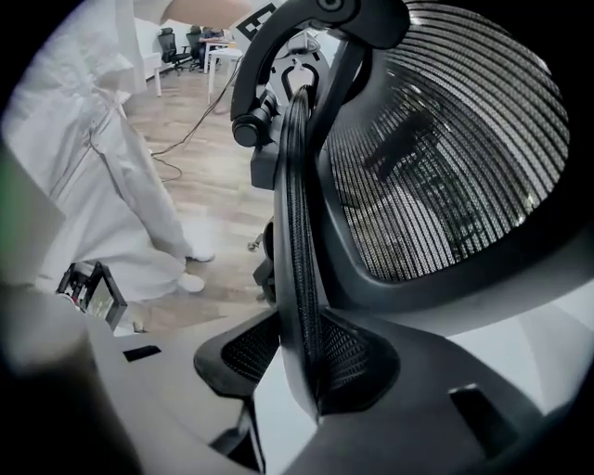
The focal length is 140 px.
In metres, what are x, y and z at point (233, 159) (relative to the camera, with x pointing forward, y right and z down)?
(1.189, -0.630, -0.760)

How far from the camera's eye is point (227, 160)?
116.1 centimetres

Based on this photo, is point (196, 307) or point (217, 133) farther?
point (217, 133)

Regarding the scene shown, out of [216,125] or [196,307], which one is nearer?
[196,307]

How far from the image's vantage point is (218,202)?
3.342ft

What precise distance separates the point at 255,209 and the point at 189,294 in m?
0.808

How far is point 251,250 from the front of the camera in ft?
3.349

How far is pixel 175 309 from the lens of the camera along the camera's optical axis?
0.687 meters

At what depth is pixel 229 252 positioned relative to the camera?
3.128ft

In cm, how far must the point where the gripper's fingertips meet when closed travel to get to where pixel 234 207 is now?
112.2

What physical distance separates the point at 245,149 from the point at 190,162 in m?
0.559

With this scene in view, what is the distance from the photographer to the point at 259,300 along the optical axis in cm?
93.4

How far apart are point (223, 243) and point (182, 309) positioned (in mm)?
539

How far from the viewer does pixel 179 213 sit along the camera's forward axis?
87.3 centimetres

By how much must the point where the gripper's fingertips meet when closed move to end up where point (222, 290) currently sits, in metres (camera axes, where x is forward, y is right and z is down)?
(0.749, -0.511, 0.313)

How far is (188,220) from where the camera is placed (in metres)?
0.891

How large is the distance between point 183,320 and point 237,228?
0.756m

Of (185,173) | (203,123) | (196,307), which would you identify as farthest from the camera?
(203,123)

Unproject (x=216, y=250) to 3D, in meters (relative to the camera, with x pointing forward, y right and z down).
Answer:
(0.919, -0.583, 0.098)

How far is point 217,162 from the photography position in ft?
3.647

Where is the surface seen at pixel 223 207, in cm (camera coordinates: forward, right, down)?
(102.6, -59.7, -23.8)

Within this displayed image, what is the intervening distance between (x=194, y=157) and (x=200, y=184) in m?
0.347

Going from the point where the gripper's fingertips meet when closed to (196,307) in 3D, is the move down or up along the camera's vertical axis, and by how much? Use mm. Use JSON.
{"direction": "down", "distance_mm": 412}

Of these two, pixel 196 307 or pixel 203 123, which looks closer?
pixel 196 307

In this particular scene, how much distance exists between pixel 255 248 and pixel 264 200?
0.428 m

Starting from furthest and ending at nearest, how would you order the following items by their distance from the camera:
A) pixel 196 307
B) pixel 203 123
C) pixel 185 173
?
pixel 203 123
pixel 185 173
pixel 196 307
